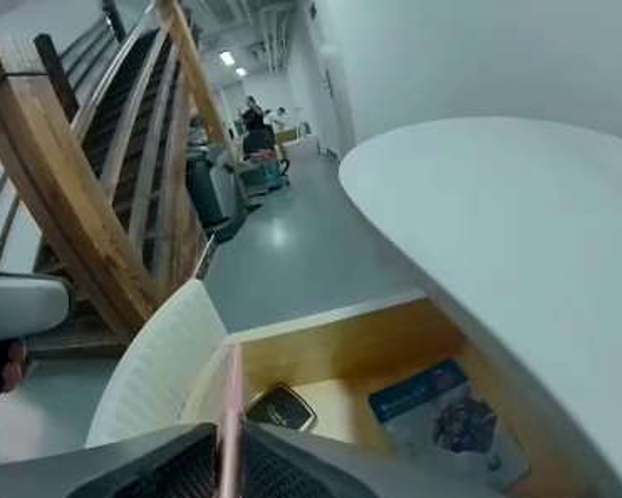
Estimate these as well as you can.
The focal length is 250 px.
### If I'm looking through this camera, how far away is the surface at x=336, y=191? Round it.
2.68 m

### For this image, is the surface at x=136, y=364 less than 0.06 m away from the camera? Write 1 for yes and 0 for no.
0

### Guess how far the surface at x=317, y=416 is from the lens. Round it.
0.24 m

